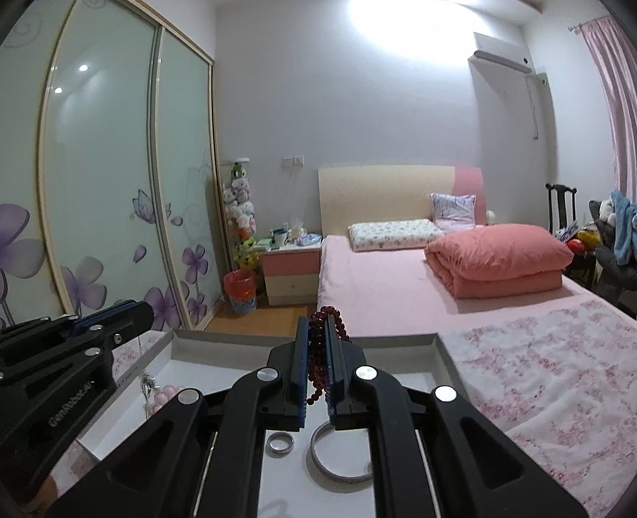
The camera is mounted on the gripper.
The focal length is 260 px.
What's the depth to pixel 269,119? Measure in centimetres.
194.0 cm
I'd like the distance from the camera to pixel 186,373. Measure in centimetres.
25.6 cm
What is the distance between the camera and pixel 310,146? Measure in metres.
1.994 m
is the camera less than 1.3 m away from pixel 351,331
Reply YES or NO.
YES
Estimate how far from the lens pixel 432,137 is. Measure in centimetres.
189.8 cm
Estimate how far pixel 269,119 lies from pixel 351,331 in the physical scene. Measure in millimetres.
1877 mm
